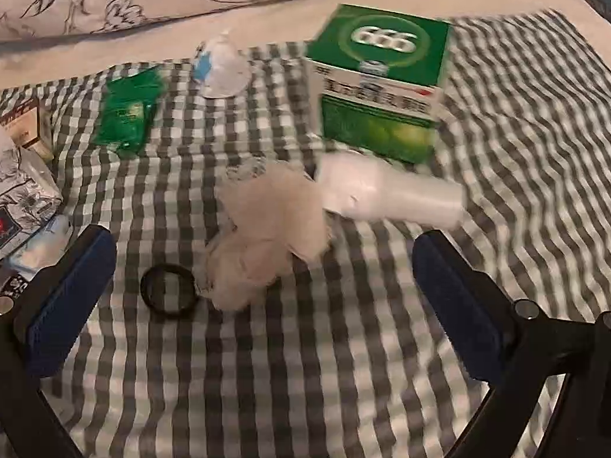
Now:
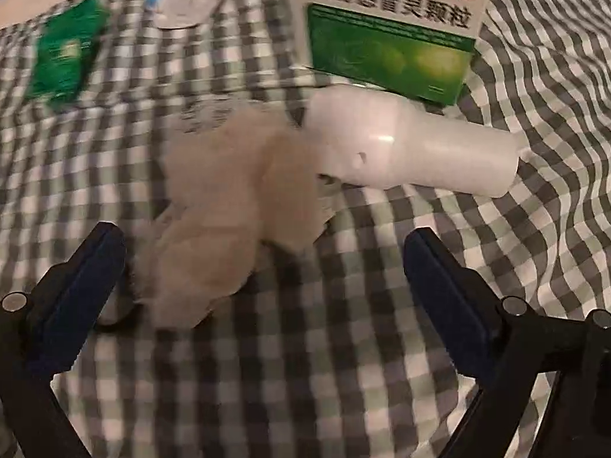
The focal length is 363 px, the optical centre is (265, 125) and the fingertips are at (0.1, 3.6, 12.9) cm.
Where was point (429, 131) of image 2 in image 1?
[400, 184]
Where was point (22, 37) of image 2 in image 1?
[84, 91]
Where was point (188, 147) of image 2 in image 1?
[233, 190]
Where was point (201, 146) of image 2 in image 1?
[242, 190]
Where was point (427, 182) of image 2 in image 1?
[399, 218]
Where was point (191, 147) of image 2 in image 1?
[235, 191]
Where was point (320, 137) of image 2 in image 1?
[326, 186]
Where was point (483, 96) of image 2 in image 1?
[446, 156]
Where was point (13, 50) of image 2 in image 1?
[77, 101]
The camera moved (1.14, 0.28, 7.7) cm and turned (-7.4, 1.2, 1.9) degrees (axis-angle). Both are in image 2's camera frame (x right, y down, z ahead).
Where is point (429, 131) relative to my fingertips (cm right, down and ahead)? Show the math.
Same point in image 1: (400, 184)
Lens distortion: small
Without the rotation = (400, 184) rotated by (7.4, -1.2, -1.9) degrees = (391, 132)
Shift in x = 391 - 429 = -38 px
Pixels from centre = 391 - 265 = 126 px
Depth = (focal length · move right - pixels from centre · move ahead) / shift = (363 · 1.14 - 126 · 7.7) / (-38) = (413.82 - 970.2) / (-38) = -556.38 / (-38) = 14.6 cm
Right of the camera ≈ 7.1 cm
Down from the camera ≈ 0.2 cm
From the fingertips = (right, down, depth) - fingertips = (7.1, 0.2, 14.6) - (0.1, 3.6, 12.9) = (7.0, -3.4, 1.7) cm
If I closed now, would that point be between the fingertips? no
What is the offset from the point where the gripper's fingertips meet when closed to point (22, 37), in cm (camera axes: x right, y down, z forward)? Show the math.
Same point in image 1: (84, 91)
Lens distortion: too large to triangulate
Depth ≈ 25.5 cm
Right of the camera ≈ -20.9 cm
Down from the camera ≈ -7.6 cm
From the fingertips = (right, down, depth) - fingertips = (-20.9, -7.6, 25.5) - (0.1, 3.6, 12.9) = (-21.0, -11.2, 12.6) cm
If I closed now, would that point be between the fingertips? no
